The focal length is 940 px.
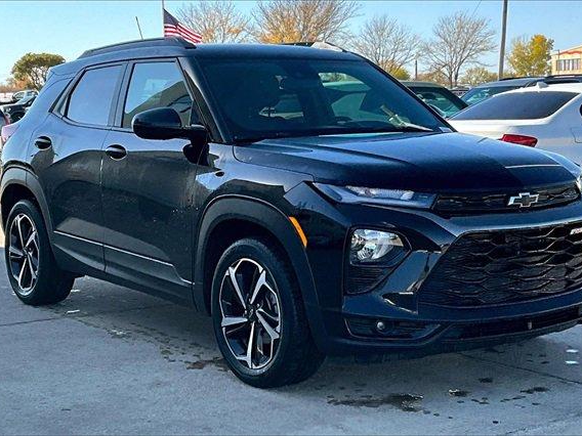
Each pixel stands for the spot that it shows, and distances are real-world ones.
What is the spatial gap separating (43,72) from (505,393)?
3091 inches

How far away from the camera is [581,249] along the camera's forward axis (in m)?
4.58

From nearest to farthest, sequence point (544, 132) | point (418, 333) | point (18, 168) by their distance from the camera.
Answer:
point (418, 333), point (18, 168), point (544, 132)

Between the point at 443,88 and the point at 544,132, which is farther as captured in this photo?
the point at 443,88

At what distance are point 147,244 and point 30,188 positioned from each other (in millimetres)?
1666

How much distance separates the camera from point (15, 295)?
7.19 m

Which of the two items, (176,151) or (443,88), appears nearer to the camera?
(176,151)

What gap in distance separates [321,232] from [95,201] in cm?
212

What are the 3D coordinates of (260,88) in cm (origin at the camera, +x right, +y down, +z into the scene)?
(-17, -74, 537)

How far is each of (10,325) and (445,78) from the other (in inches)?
2536

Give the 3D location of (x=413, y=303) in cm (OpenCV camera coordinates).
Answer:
(54, 38, 414)

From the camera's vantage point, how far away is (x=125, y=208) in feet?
18.2

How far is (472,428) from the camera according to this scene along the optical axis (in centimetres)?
407

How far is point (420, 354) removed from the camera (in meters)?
4.23

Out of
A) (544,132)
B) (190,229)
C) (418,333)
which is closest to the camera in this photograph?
(418,333)

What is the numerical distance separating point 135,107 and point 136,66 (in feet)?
0.97

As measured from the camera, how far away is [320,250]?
14.0 feet

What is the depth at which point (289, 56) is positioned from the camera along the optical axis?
5.76 metres

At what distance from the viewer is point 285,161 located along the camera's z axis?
4.55 m

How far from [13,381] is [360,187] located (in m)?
2.16

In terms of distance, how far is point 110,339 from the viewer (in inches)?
230

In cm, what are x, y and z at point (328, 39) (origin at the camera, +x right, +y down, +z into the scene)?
(203, -971, 5107)

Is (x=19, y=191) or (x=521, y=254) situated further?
(x=19, y=191)
